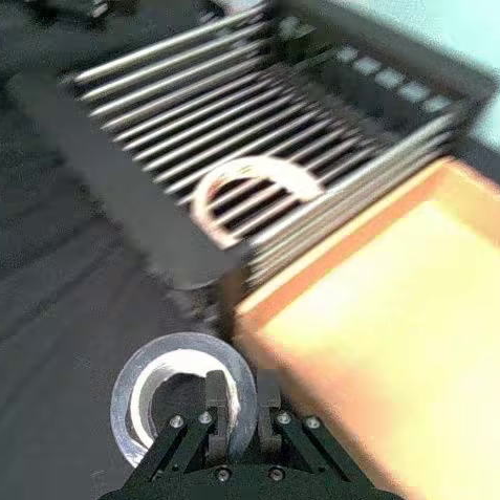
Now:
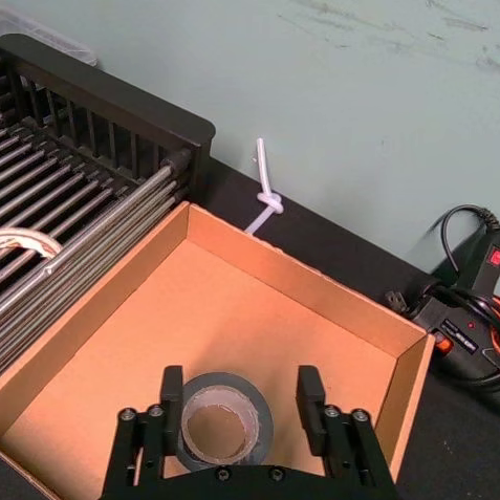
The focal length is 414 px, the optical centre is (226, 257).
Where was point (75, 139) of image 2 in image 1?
[327, 86]
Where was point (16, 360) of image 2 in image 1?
[280, 272]
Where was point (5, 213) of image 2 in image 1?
[257, 146]
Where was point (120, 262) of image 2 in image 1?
[377, 205]
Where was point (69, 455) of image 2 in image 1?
[307, 372]
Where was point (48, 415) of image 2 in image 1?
[289, 332]
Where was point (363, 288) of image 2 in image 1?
out of view
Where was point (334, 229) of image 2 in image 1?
out of view
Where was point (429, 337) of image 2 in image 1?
out of view
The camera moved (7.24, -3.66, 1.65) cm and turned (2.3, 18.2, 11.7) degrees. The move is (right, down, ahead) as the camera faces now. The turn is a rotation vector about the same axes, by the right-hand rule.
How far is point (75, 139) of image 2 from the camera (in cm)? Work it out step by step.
Match in image 1: (327, 86)
Lens distortion: small
With the camera's turn undone = (327, 86) rotated by (-2.3, -18.2, -11.7) degrees = (160, 104)
Shift in x = 160 - 75 = 85 px
Pixels from centre = 160 - 226 = -66 px
Depth = (focal length · move right - pixels from centre · move ahead) / shift = (414 · 7.24 - (-66) · 1.65) / 85 = (2997.36 - (-108.9)) / 85 = 3106.26 / 85 = 36.5 cm
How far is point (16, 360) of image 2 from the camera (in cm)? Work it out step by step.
Match in image 1: (280, 272)
Lens distortion: small
With the camera's turn undone = (280, 272) rotated by (-2.3, -18.2, -11.7) degrees = (152, 291)
Shift in x = 152 - 16 = 136 px
Pixels from centre = 152 - 226 = -74 px
Depth = (focal length · move right - pixels from centre · move ahead) / shift = (414 · 7.24 - (-74) · 1.65) / 136 = (2997.36 - (-122.1)) / 136 = 3119.46 / 136 = 22.9 cm
